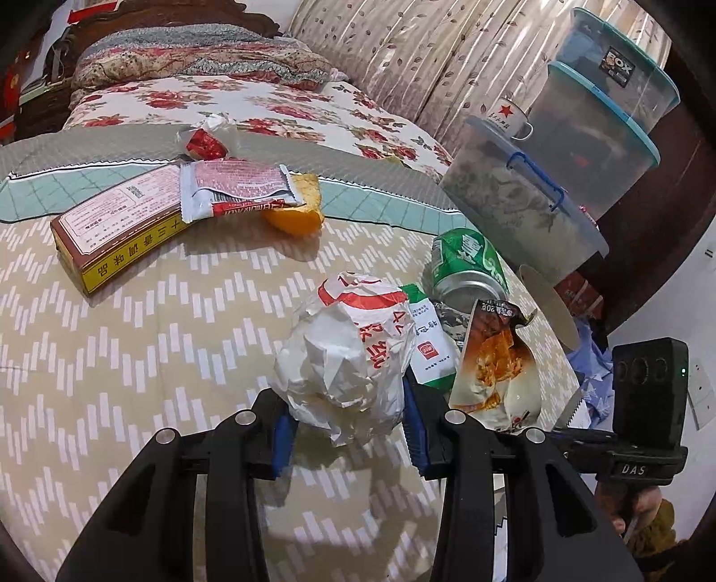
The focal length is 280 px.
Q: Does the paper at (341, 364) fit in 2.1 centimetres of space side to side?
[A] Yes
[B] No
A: B
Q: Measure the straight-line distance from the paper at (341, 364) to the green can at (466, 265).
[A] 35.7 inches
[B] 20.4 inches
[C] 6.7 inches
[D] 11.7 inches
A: C
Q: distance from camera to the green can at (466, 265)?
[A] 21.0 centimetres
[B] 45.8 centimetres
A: A
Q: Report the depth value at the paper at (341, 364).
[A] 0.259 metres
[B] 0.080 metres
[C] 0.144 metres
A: B
